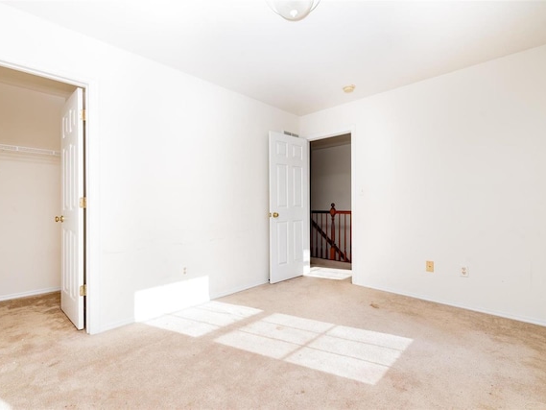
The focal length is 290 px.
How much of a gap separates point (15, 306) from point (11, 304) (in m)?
0.11

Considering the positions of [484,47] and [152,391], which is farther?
[484,47]

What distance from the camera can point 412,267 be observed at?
3.39 metres

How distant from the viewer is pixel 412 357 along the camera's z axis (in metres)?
2.01

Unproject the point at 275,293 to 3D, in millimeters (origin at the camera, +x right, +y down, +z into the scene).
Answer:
(29, 1065, 3454)

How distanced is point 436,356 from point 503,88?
8.28 feet

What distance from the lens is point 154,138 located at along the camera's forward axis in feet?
8.98

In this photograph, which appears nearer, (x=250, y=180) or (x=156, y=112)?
(x=156, y=112)

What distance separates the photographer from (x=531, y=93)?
2.66 m

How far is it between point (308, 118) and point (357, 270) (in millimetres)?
2344

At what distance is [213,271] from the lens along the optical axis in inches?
128

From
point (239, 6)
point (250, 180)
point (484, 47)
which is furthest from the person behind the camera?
point (250, 180)

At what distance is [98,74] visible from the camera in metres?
2.38

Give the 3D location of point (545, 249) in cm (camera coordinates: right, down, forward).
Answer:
(239, 39, 260)

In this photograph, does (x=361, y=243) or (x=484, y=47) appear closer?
(x=484, y=47)

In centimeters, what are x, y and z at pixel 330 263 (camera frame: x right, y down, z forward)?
(106, 109, 536)

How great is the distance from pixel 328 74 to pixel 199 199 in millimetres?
1938

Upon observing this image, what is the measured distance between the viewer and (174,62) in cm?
279

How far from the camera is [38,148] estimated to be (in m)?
3.36

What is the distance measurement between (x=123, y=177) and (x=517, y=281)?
3.74 meters

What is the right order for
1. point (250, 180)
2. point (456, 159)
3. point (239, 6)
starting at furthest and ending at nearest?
point (250, 180), point (456, 159), point (239, 6)

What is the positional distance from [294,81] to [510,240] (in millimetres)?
2683

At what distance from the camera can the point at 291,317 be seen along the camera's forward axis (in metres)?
2.71
